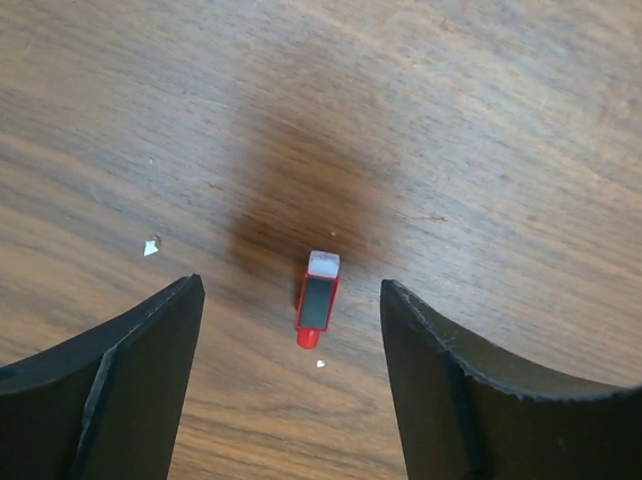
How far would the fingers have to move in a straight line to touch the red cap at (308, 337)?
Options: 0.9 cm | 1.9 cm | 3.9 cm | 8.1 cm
3.9 cm
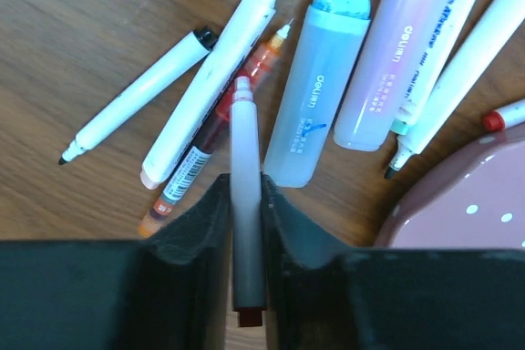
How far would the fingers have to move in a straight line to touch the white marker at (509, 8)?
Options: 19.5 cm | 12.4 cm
12.4 cm
